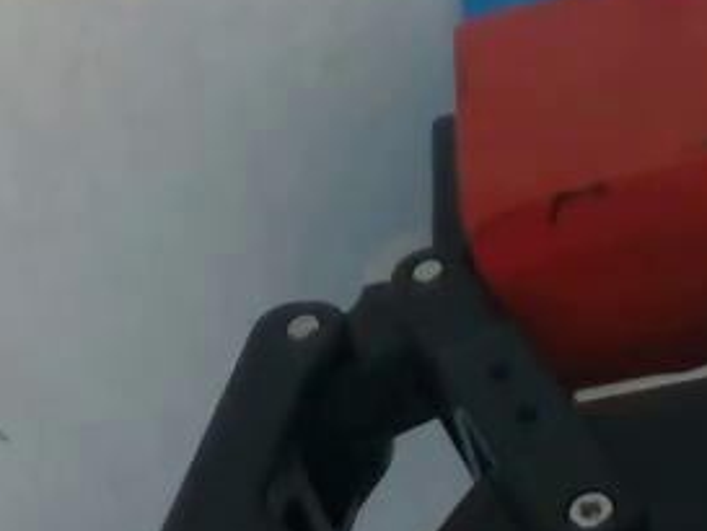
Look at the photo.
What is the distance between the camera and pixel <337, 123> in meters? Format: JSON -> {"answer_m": 0.327}
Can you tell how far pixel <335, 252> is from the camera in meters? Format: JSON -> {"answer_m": 0.347}
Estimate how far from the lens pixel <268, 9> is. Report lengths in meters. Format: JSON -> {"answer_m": 0.312}
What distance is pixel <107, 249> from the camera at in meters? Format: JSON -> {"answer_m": 0.350}
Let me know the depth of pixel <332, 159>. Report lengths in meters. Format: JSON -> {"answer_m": 0.333}
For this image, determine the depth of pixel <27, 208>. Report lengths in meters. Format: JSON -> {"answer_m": 0.345}
